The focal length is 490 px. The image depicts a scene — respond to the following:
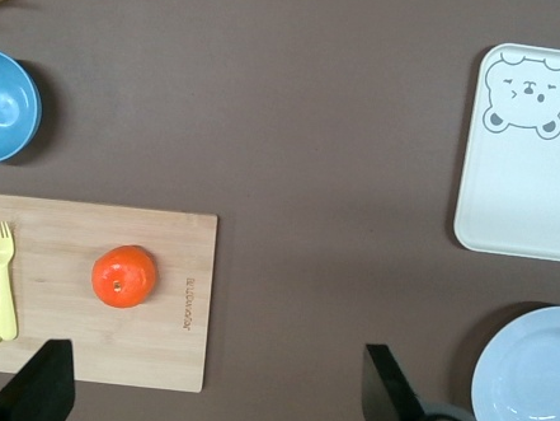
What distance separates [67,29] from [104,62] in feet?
0.204

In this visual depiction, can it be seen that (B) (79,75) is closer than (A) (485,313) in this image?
Yes

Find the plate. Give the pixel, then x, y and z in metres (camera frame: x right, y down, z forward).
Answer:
[558,382], at (0.371, 0.229, 0.691)

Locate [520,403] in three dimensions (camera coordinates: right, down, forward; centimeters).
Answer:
(32.1, 25.8, 69.1)

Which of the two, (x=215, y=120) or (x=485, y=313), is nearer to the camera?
(x=215, y=120)

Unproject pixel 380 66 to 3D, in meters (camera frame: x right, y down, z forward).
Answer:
(0.127, -0.183, 0.626)

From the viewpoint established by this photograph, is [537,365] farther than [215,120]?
Yes

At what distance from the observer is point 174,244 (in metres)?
0.632

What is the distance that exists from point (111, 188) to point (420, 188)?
40.3 centimetres

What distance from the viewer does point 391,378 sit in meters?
0.132

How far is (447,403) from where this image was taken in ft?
2.282

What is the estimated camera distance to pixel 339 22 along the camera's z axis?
2.016 feet

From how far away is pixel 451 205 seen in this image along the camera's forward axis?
0.656 meters

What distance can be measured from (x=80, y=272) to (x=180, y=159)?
197 mm

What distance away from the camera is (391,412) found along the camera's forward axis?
123 millimetres

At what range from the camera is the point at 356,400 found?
0.686 m

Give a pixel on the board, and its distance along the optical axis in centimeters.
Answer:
(159, 333), 64.8 centimeters

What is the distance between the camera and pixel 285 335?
667mm

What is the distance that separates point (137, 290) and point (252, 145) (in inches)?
8.98
